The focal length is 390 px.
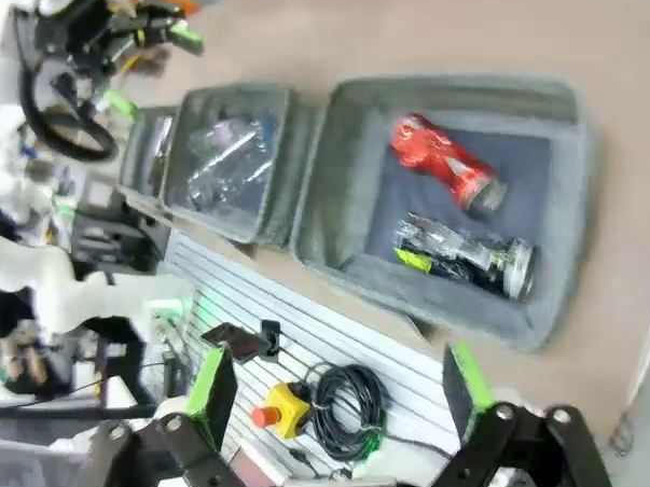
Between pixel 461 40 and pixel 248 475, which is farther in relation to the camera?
pixel 248 475

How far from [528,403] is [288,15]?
2.373ft

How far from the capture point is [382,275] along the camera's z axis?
1.448ft

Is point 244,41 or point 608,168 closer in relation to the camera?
point 608,168

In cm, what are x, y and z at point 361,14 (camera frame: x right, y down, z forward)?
(5.6, -35.5, 53.3)

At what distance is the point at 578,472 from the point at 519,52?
434mm

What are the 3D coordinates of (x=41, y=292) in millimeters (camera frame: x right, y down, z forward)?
(-657, 110, 735)

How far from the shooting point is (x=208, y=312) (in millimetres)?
924

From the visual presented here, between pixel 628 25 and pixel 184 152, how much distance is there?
27.96 inches

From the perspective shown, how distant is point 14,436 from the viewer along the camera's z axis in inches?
89.17

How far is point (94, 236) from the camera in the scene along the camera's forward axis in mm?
2329

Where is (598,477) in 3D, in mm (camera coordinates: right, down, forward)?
(66, 56, 65)

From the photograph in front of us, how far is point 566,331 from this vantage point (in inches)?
12.03

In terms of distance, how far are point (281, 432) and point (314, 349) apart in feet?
0.537

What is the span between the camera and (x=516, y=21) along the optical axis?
0.370 meters

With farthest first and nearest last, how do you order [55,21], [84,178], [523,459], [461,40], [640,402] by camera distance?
1. [84,178]
2. [640,402]
3. [461,40]
4. [55,21]
5. [523,459]

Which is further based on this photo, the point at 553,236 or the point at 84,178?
the point at 84,178

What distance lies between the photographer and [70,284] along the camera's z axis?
2.663 ft

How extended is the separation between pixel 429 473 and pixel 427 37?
587 millimetres

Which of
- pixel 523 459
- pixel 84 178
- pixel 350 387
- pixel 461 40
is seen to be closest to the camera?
pixel 523 459

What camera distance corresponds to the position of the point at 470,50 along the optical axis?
409 millimetres

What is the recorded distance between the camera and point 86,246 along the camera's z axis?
2.229 m

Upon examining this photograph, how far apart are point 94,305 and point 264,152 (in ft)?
2.037
